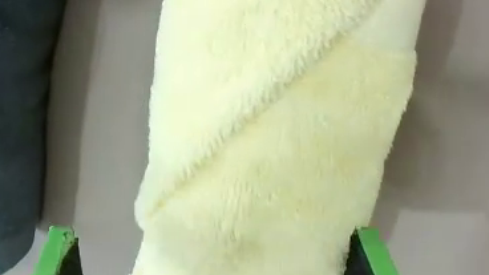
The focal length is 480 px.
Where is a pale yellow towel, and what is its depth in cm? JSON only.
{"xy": [270, 134], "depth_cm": 12.0}
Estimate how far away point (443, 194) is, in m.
0.17
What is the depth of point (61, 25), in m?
0.24
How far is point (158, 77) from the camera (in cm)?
13.3
